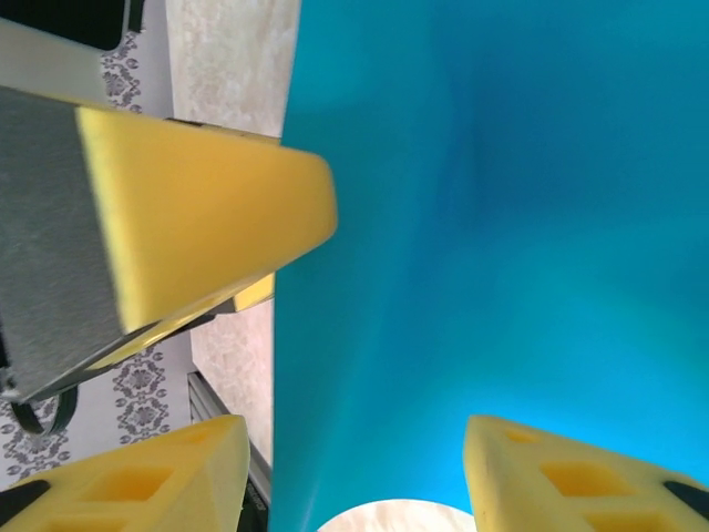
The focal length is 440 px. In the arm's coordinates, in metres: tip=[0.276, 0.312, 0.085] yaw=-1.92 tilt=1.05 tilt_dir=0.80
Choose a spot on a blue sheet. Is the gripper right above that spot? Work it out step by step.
Blue sheet: at (513, 268)
Spot straight below the gripper: (563, 373)
Offset right in the picture ≈ -0.018 m
Offset up in the picture ≈ 0.032 m
Picture right, in the arm's axes = (cos(yaw), sin(yaw)) = (cos(-1.92), sin(-1.92)) = (-0.342, -0.940)
Picture up, in the arm's axes = (-sin(yaw), cos(yaw)) = (0.940, -0.342)
Move = offset right × picture right + offset up × picture up = -0.018 × (-0.342, -0.940) + 0.032 × (0.940, -0.342) = (0.036, 0.006) m
New position = tip + move = (0.276, 0.312) + (0.036, 0.006) = (0.312, 0.318) m
Length of the move = √(0.036² + 0.006²) = 0.036 m
Lined up (within 0.02 m)? 0.036 ≥ 0.02, so no
